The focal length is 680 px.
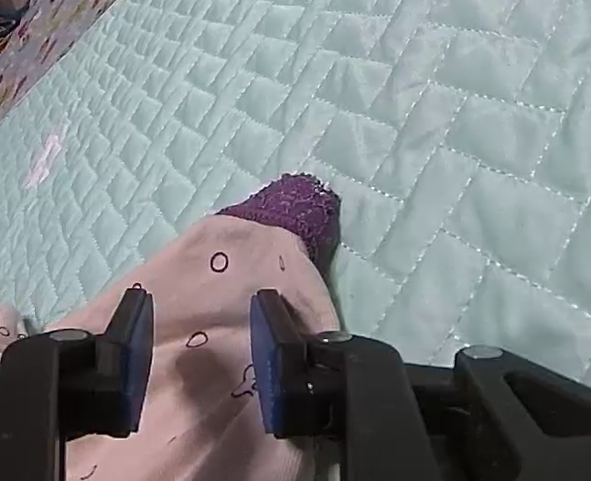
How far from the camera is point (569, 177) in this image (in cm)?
11.0

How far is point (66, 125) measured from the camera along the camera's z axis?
1.367 feet

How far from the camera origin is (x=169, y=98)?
0.943 ft

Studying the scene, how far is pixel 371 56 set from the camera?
0.181 metres

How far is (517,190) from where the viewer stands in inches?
4.68

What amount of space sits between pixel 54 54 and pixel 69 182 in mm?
352

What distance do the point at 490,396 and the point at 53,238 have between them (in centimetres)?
27.1

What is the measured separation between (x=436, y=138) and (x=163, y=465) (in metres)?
0.090

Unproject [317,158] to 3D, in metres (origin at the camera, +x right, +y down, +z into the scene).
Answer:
(0.006, -0.021, 0.176)

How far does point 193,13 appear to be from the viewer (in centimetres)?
32.7

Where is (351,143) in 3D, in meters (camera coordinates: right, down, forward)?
(0.014, -0.024, 0.167)

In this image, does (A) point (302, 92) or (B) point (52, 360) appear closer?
(B) point (52, 360)

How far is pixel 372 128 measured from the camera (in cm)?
16.3

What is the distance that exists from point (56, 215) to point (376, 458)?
28.9cm

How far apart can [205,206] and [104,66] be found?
0.819 feet

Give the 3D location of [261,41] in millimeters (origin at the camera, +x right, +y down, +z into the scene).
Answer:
(-12, -73, 244)

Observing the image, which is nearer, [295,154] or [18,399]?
[18,399]

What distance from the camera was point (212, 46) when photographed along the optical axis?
11.15 inches

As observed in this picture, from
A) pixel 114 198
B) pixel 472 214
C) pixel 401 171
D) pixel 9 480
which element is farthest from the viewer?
pixel 114 198

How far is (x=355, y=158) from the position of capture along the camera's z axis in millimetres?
163

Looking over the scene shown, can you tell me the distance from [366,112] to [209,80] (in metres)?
0.113

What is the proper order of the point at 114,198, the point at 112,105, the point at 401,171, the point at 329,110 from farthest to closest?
1. the point at 112,105
2. the point at 114,198
3. the point at 329,110
4. the point at 401,171
